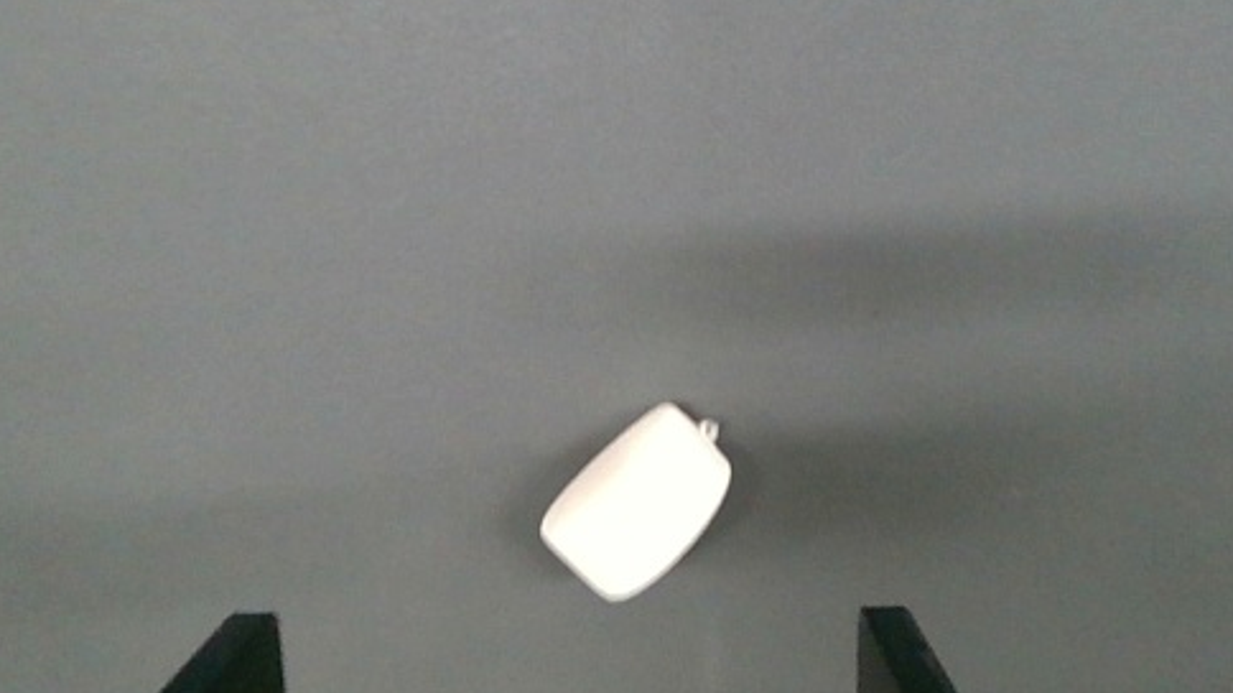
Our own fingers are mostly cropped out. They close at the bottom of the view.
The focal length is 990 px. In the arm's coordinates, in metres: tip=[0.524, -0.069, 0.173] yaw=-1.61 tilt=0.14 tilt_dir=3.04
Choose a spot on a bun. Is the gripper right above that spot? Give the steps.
Bun: pixel (635, 500)
Where the gripper would land: (610, 370)
Offset right in the picture: about 0.007 m
Offset up in the picture: about -0.036 m
Picture right, in the arm's axes = (cos(yaw), sin(yaw)) = (cos(-1.61), sin(-1.61)) = (-0.039, -0.999)
Picture up, in the arm's axes = (-sin(yaw), cos(yaw)) = (0.999, -0.039)
Move = offset right * picture right + offset up * picture up = 0.007 * (-0.039, -0.999) + (-0.036) * (0.999, -0.039) = (-0.036, -0.006) m
Goal = tip + move = (0.524, -0.069) + (-0.036, -0.006) = (0.488, -0.075) m
Distance to move = sqrt((-0.036)^2 + (-0.006)^2) = 0.036 m
Lined up (within 0.02 m)? 0.036 >= 0.02, so no
